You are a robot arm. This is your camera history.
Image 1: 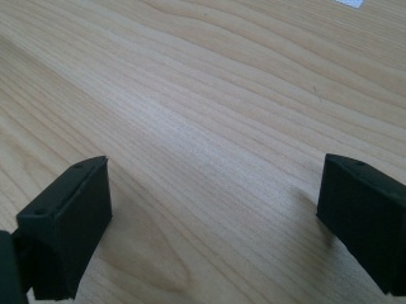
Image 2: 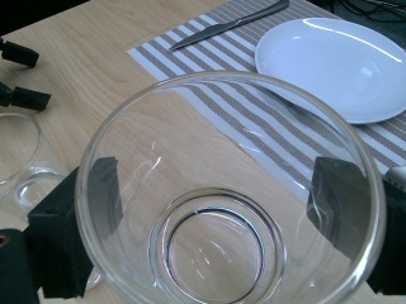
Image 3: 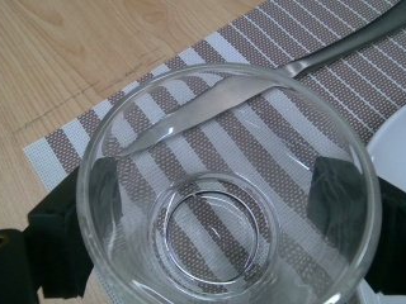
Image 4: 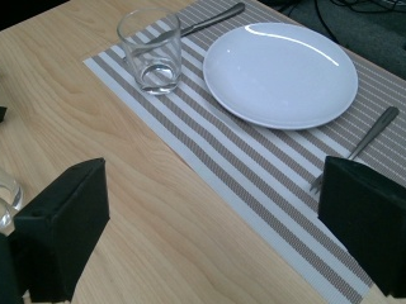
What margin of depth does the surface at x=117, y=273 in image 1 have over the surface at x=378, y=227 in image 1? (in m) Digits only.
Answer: 0.022
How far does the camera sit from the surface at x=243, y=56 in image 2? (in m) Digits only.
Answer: 0.394
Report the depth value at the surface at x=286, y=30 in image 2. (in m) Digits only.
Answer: 0.408
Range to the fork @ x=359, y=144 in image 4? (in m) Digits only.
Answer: 0.327
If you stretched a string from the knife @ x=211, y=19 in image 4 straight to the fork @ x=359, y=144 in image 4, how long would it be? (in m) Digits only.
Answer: 0.295
